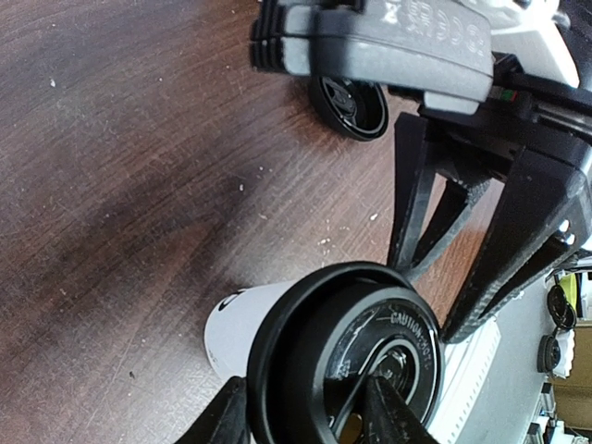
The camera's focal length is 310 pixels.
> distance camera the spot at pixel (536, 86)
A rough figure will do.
3 inches.
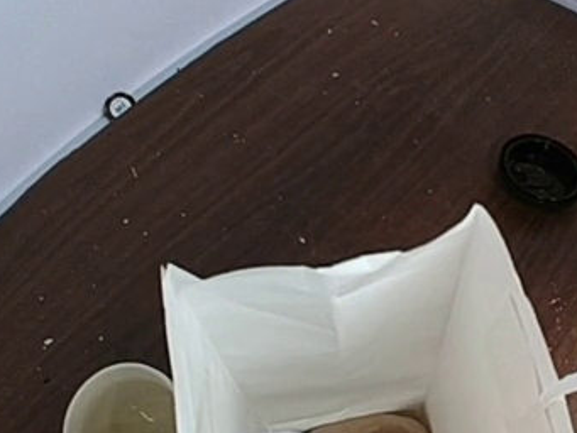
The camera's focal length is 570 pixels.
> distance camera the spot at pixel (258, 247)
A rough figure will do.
20 inches.
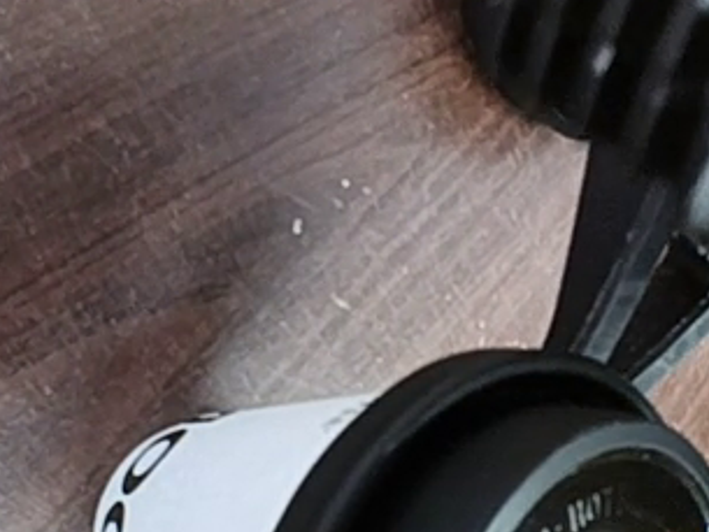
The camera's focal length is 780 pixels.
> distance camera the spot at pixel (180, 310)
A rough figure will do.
8 inches.
